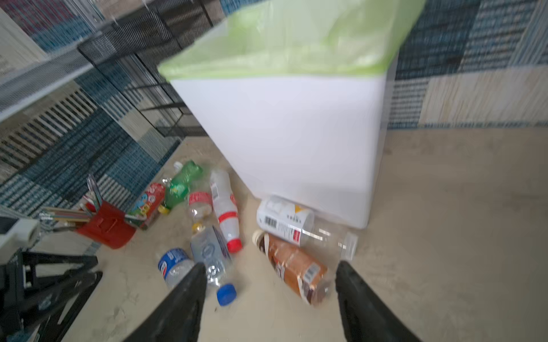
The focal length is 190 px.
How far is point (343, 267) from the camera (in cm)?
9.0
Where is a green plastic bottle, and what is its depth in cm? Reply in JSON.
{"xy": [191, 172], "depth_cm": 55.3}
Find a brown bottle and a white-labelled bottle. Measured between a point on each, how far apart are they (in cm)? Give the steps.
Brown bottle: pixel (299, 268), depth ≈ 30.0 cm
White-labelled bottle: pixel (225, 208), depth ≈ 44.1 cm
Difference in the image plane ≈ 16.1 cm
Depth difference = 44.1 − 30.0 = 14.1 cm
Straight-line distance = √(difference in the image plane² + depth difference²) = √(16.1² + 14.1²) = 21.4 cm
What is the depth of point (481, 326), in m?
0.248
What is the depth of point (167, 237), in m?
0.508
